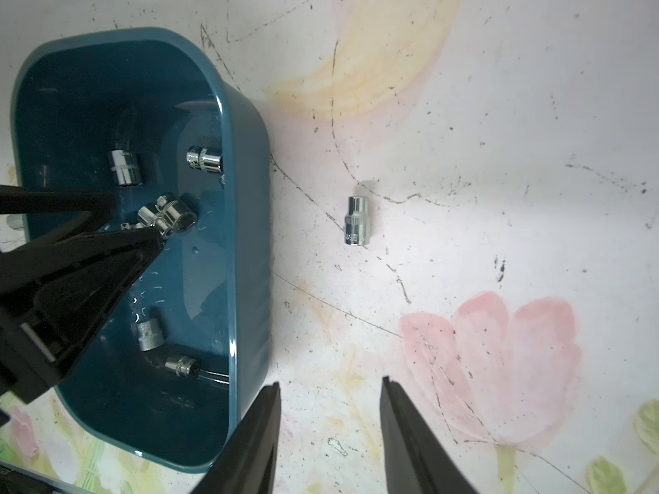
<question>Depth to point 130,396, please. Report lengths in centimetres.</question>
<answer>Around 23.4 centimetres.</answer>
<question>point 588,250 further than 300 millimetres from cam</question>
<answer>nope</answer>
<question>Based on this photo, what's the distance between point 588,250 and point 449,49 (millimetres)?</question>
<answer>About 132 millimetres.</answer>
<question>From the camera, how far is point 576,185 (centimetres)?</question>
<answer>15.3 centimetres or so.</answer>
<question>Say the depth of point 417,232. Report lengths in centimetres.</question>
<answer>Somewhere near 18.0 centimetres.</answer>
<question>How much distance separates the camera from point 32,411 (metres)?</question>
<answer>I'd estimate 0.344 metres.</answer>
